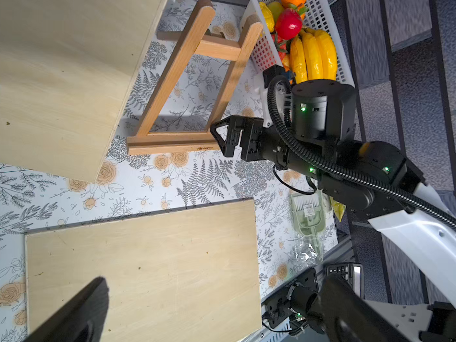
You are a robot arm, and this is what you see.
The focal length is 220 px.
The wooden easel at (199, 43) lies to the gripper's left.
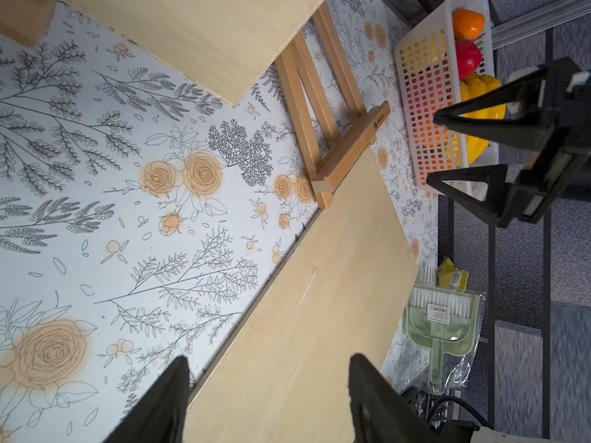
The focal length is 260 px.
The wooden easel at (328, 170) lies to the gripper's right.
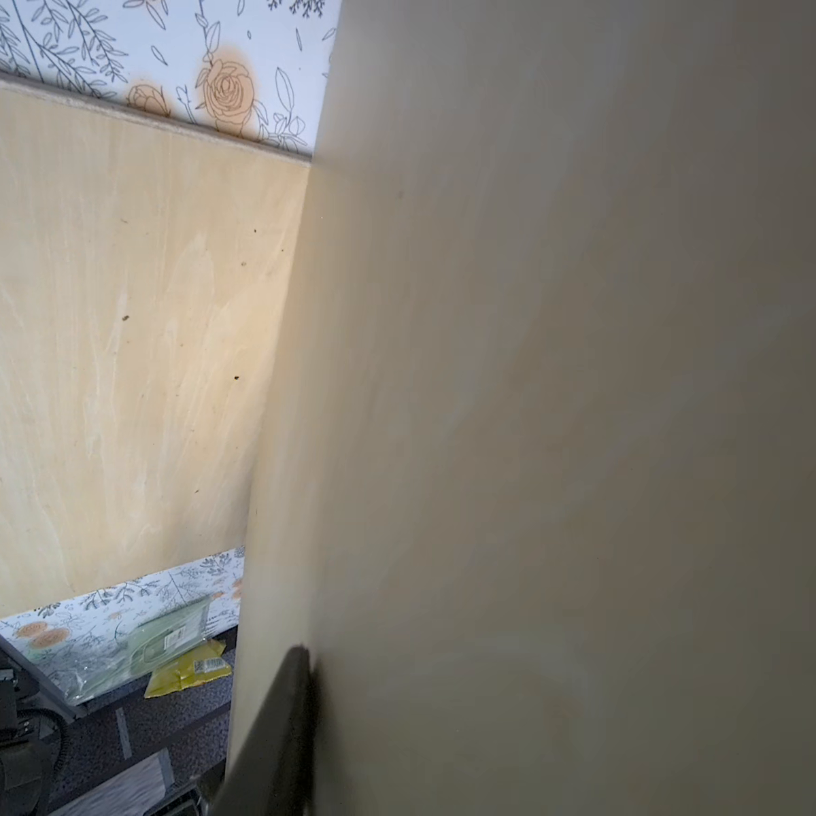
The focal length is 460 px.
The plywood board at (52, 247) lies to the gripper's left.
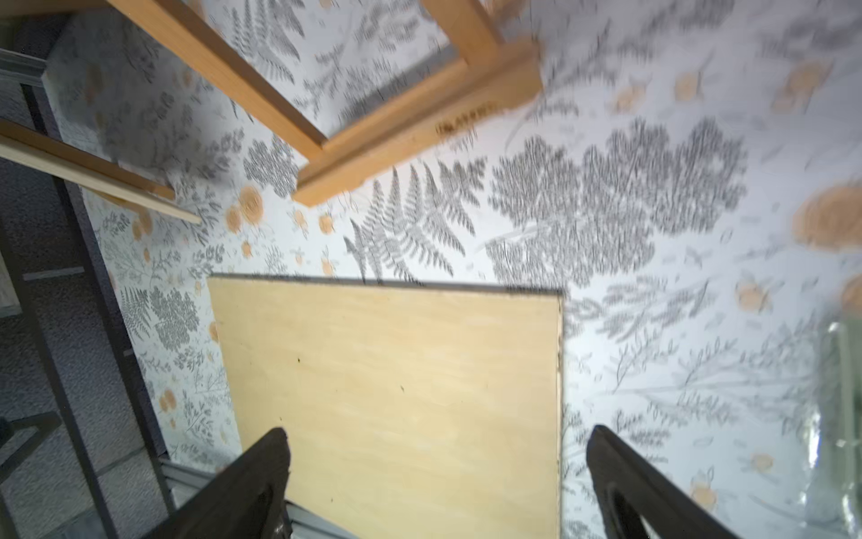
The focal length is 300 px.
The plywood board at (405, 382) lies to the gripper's left.
